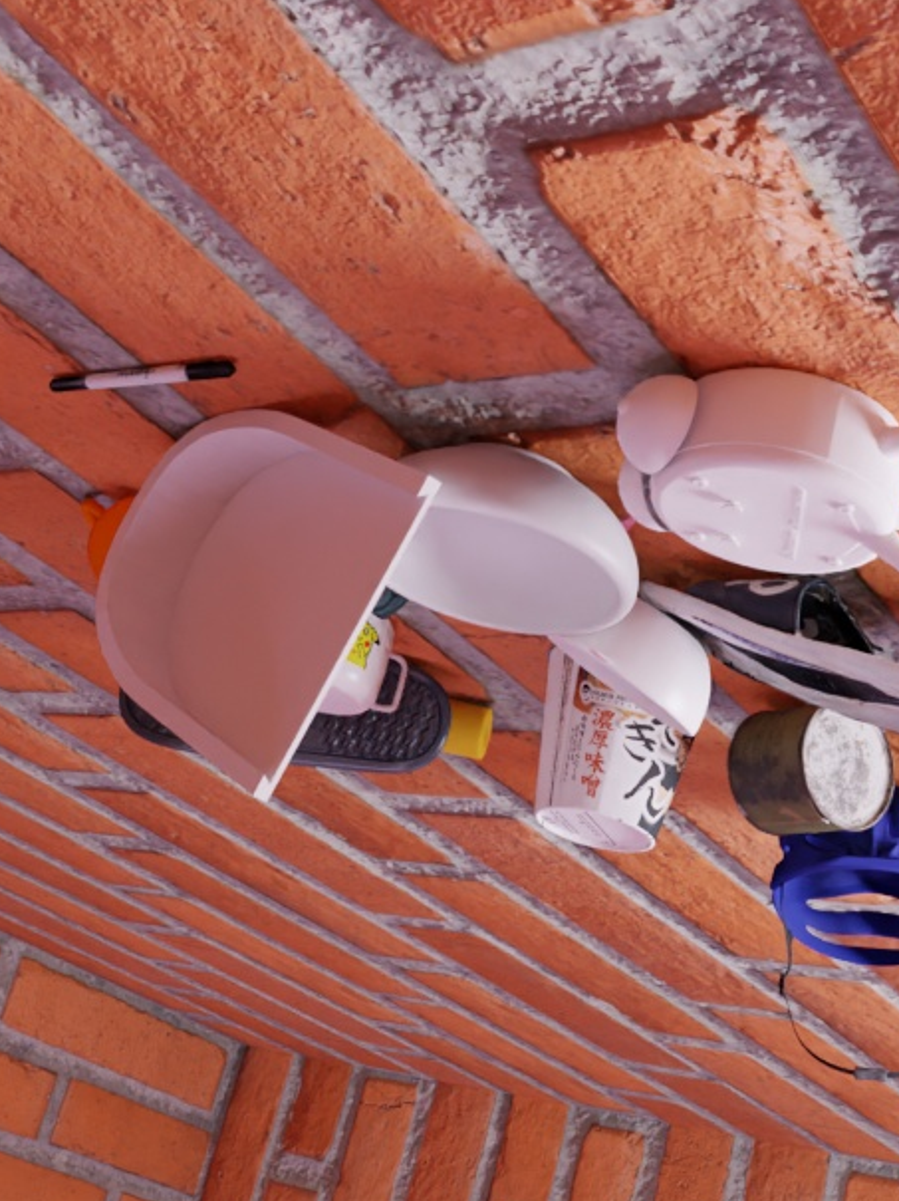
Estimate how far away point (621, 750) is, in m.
1.24
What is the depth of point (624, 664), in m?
1.13
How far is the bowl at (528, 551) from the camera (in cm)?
107.6
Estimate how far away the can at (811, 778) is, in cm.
126.8
